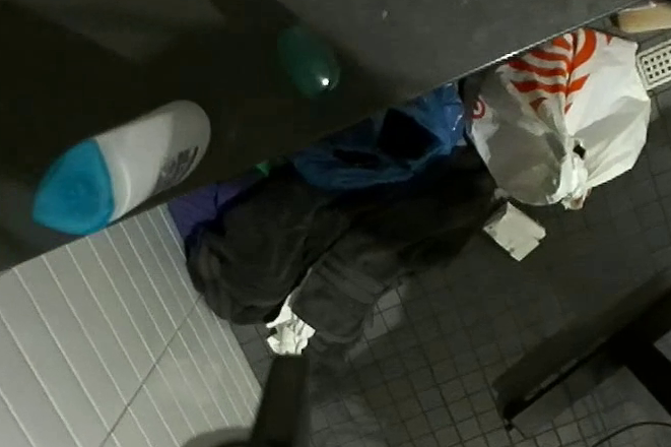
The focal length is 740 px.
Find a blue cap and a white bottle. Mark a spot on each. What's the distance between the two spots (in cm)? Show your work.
Blue cap: at (74, 193), depth ≈ 36.0 cm
White bottle: at (133, 161), depth ≈ 39.6 cm
Gap across the image ≈ 2.8 cm
Depth gap = 39.6 − 36.0 = 3.6 cm
Total distance = √(gap across the image² + depth gap²) = √(2.8² + 3.6²) = 4.6 cm
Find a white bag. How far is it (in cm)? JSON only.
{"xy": [561, 110], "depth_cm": 126.6}
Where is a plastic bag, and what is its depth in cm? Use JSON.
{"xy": [390, 145], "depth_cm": 129.9}
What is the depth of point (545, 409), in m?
1.665
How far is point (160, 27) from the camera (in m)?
0.526
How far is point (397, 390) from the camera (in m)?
1.719
